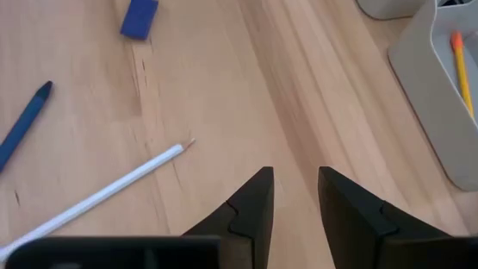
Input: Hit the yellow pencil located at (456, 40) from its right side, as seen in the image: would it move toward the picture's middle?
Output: yes
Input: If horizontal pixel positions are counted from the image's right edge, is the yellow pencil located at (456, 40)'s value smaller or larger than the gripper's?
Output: smaller
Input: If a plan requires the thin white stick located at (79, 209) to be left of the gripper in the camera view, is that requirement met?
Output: yes
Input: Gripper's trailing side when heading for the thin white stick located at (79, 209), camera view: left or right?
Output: right
